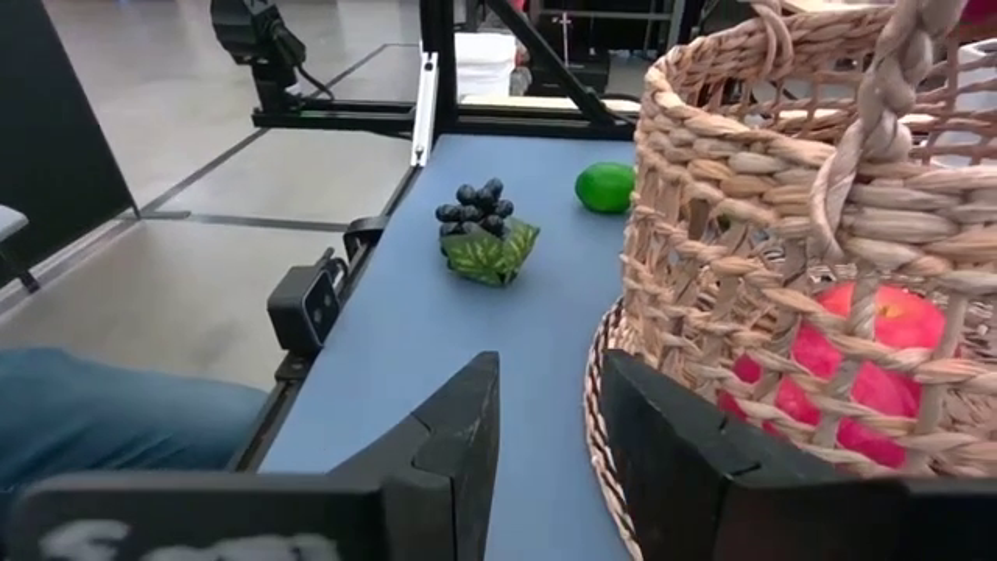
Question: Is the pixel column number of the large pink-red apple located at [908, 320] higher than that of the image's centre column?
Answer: Yes

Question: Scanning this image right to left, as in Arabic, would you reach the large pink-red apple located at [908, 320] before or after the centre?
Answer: Before

